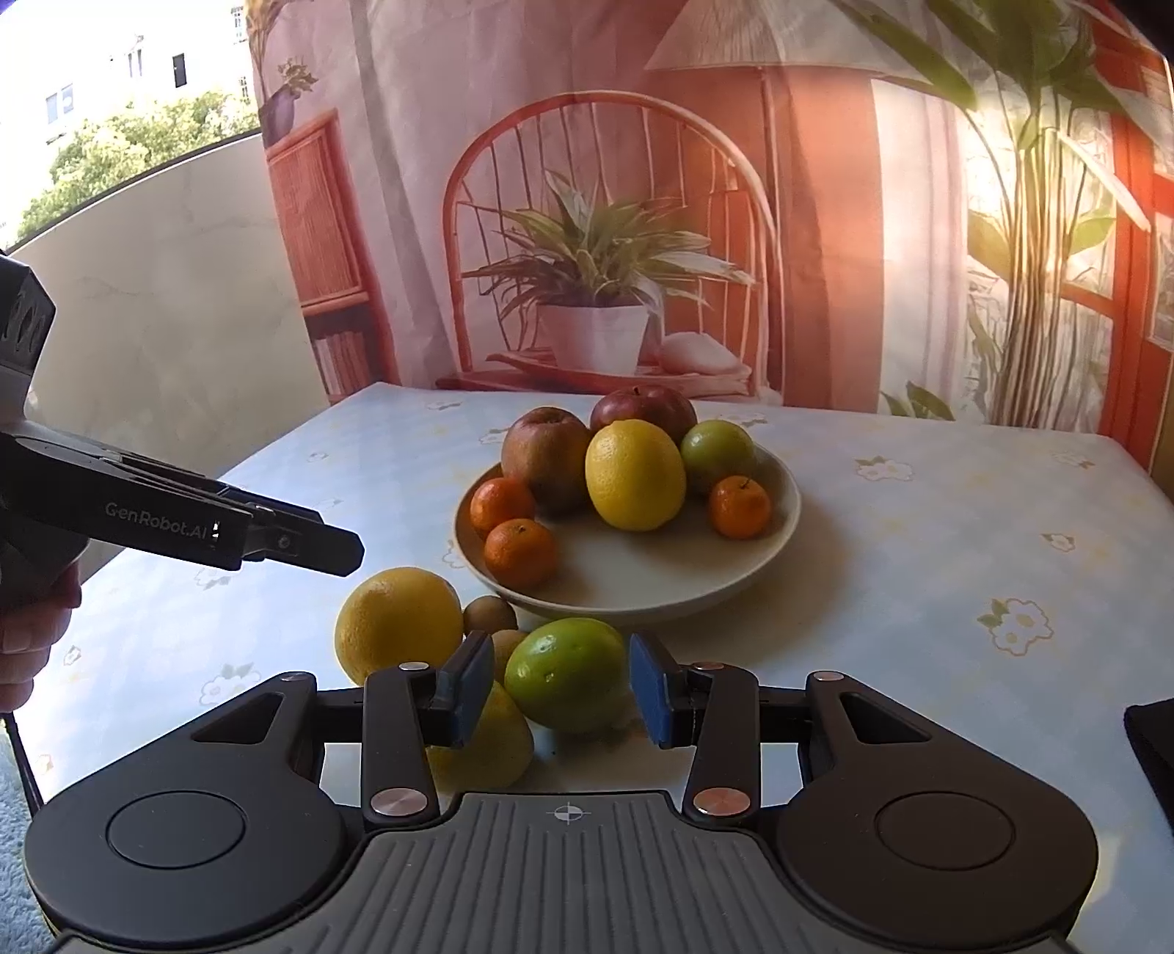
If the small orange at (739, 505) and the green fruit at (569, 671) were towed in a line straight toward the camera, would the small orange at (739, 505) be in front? no
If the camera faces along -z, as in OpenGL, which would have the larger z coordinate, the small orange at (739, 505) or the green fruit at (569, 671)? the green fruit
